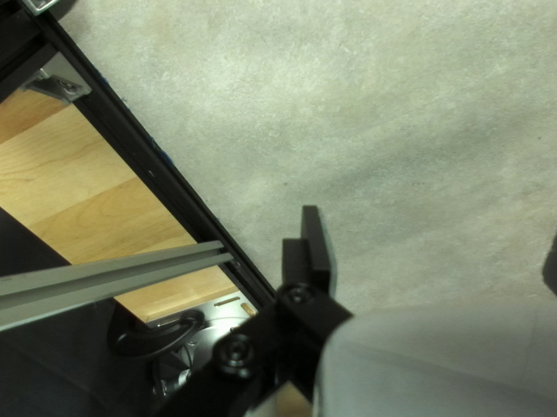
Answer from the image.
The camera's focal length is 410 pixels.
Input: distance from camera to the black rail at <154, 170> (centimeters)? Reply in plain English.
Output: It's about 30.6 cm away.
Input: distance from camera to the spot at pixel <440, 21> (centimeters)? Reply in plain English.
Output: It's about 26.1 cm away.
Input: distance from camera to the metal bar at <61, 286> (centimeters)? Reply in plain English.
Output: It's about 18.5 cm away.
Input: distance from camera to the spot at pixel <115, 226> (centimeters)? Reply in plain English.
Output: It's about 36.4 cm away.
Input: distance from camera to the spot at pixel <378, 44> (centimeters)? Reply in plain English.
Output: It's about 26.8 cm away.
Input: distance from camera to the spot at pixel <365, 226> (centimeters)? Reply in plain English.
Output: It's about 37.4 cm away.
